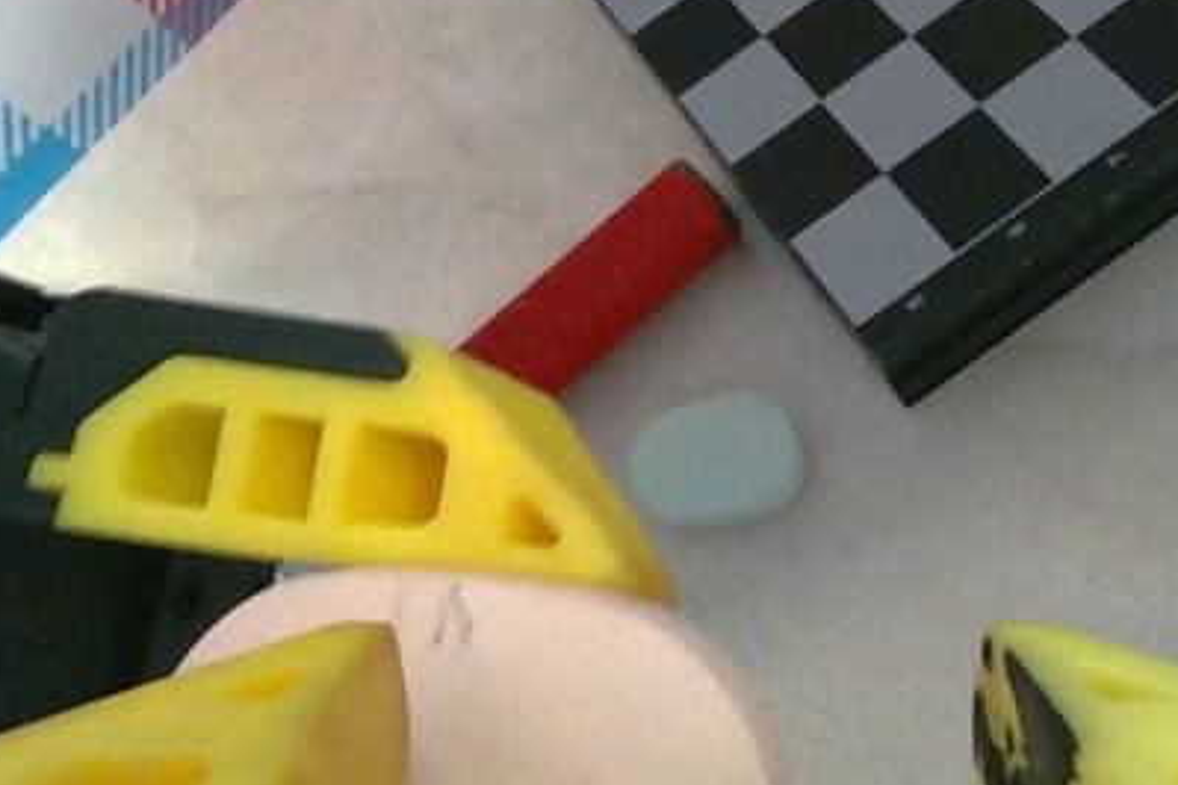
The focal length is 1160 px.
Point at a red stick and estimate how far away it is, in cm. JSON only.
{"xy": [612, 272], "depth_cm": 42.5}
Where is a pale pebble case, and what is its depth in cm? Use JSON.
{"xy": [715, 458], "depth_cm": 39.0}
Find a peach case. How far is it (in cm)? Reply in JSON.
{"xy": [597, 774], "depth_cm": 9.7}
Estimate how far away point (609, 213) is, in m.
0.479
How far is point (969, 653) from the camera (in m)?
0.359
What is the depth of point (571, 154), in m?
0.499
